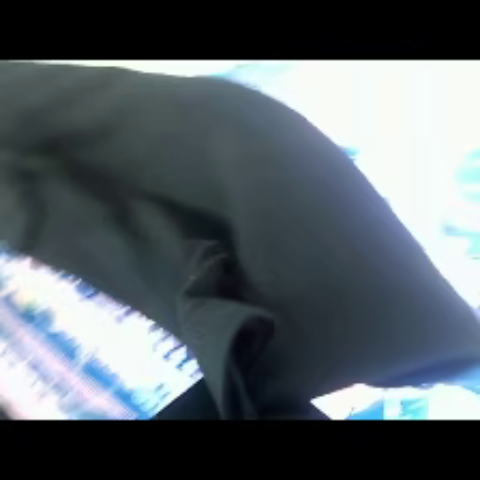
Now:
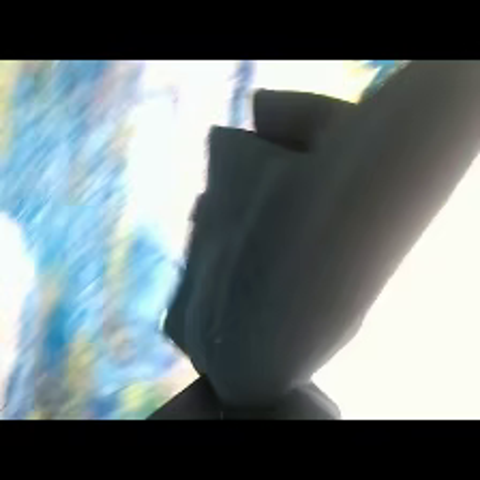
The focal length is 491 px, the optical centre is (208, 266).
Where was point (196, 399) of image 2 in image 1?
on the gripper
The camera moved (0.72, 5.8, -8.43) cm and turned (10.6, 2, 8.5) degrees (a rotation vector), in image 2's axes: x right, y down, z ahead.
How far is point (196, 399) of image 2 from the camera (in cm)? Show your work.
Match in image 1: it moves with the camera, so can't triangulate
Depth by eye ≈ 15.2 cm
